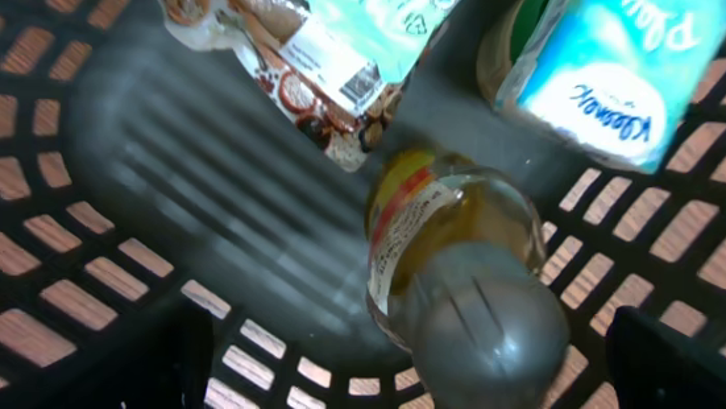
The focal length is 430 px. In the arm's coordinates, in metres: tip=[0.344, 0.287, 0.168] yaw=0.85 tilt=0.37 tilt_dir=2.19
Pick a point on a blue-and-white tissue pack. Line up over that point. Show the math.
Blue-and-white tissue pack: at (629, 41)
Where the gripper would land: (400, 324)
Offset right in the picture ~ 0.070 m
Offset up in the picture ~ 0.070 m
Picture right, in the arm's axes = (cos(yaw), sin(yaw)) = (cos(0.85), sin(0.85)) = (0.660, 0.751)
Picture up, in the arm's axes = (-sin(yaw), cos(yaw)) = (-0.751, 0.660)
Move = offset right * picture right + offset up * picture up = 0.070 * (0.660, 0.751) + 0.070 * (-0.751, 0.660) = (-0.006, 0.099) m
Target = tip + move = (0.344, 0.287) + (-0.006, 0.099) = (0.338, 0.386) m
Length of the move = sqrt((-0.006)**2 + 0.099**2) = 0.099 m
Lined up before the move (within 0.02 m)? 0.099 >= 0.02, so no
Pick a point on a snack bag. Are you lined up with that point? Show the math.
Snack bag: at (316, 46)
Where the gripper would land: (400, 324)
Offset right in the picture ~ -0.030 m
Offset up in the picture ~ 0.079 m
Picture right, in the arm's axes = (cos(yaw), sin(yaw)) = (cos(0.85), sin(0.85)) = (0.660, 0.751)
Picture up, in the arm's axes = (-sin(yaw), cos(yaw)) = (-0.751, 0.660)
Move = offset right * picture right + offset up * picture up = -0.030 * (0.660, 0.751) + 0.079 * (-0.751, 0.660) = (-0.079, 0.030) m
Target = tip + move = (0.344, 0.287) + (-0.079, 0.030) = (0.265, 0.317) m
Length of the move = sqrt((-0.079)**2 + 0.030**2) = 0.085 m
Lined up (within 0.02 m)? 0.085 >= 0.02, so no
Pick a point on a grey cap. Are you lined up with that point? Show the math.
Grey cap: at (489, 329)
Where the gripper would land: (400, 324)
Offset right in the picture ~ 0.014 m
Offset up in the picture ~ 0.008 m
Picture right, in the arm's axes = (cos(yaw), sin(yaw)) = (cos(0.85), sin(0.85)) = (0.660, 0.751)
Picture up, in the arm's axes = (-sin(yaw), cos(yaw)) = (-0.751, 0.660)
Move = offset right * picture right + offset up * picture up = 0.014 * (0.660, 0.751) + 0.008 * (-0.751, 0.660) = (0.003, 0.016) m
Target = tip + move = (0.344, 0.287) + (0.003, 0.016) = (0.347, 0.303) m
Length of the move = sqrt(0.003**2 + 0.016**2) = 0.016 m
Lined up (within 0.02 m)? 0.016 < 0.02, so yes
